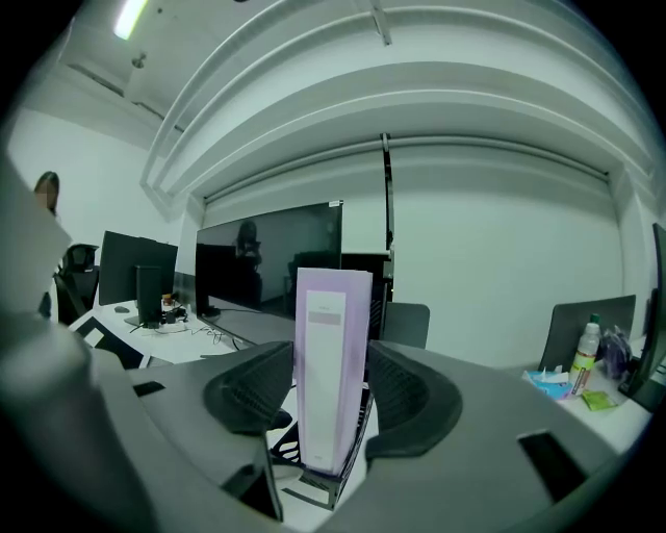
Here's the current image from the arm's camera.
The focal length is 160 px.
point 306,144 camera depth: 29.8 inches
closer to camera (point 325,168 vs point 390,392): point 390,392
point 306,144 distance from point 390,392: 40.6 inches
deeper of point 458,170 and point 335,297: point 458,170
sensor-to-point 280,173 distance: 37.3 inches
depth of point 429,169: 23.6 inches
point-to-point distance point 335,297–point 429,169: 32.4 inches
